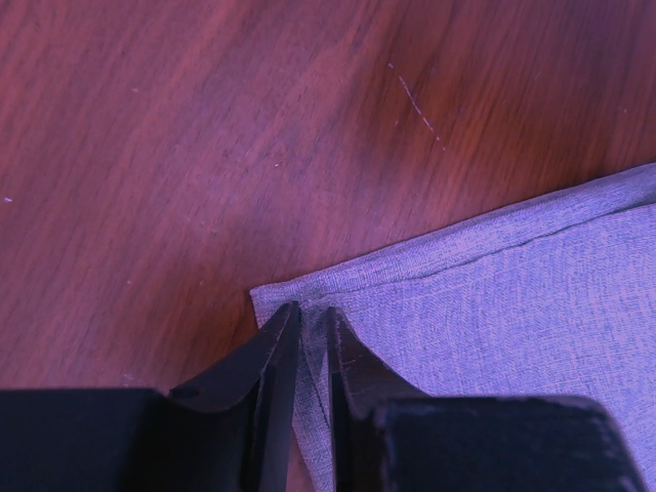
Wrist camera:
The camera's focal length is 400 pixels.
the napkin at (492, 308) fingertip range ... 8.2 centimetres
